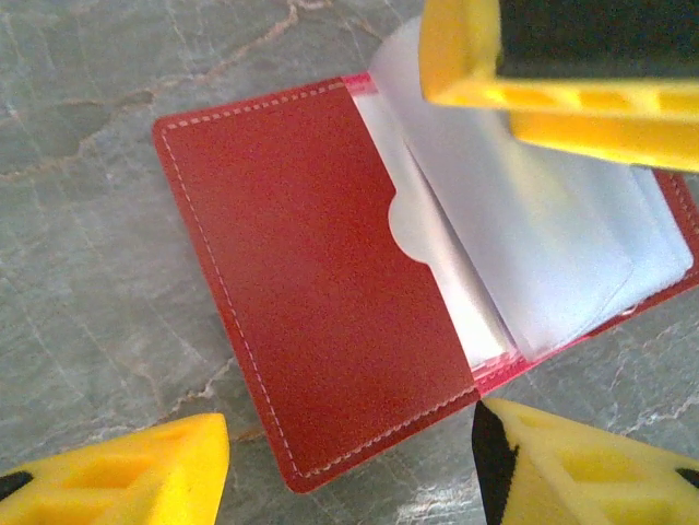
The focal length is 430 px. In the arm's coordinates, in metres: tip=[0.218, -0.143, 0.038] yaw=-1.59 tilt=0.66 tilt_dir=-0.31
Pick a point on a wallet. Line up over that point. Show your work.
Wallet: at (367, 325)
Where the gripper would land: (333, 407)
Error right in the picture ≈ 0.010 m
Error up in the picture ≈ 0.022 m
Picture right, in the arm's axes = (cos(yaw), sin(yaw)) = (cos(-1.59), sin(-1.59)) = (-0.019, -1.000)
Picture up, in the arm's axes = (-sin(yaw), cos(yaw)) = (1.000, -0.019)
Move = error right * picture right + error up * picture up = 0.010 * (-0.019, -1.000) + 0.022 * (1.000, -0.019) = (0.022, -0.010) m
New position = tip + move = (0.218, -0.143) + (0.022, -0.010) = (0.240, -0.153) m
Distance to move = sqrt(0.022^2 + (-0.010)^2) = 0.024 m
Lined up already (within 0.02 m)? 0.024 >= 0.02, so no
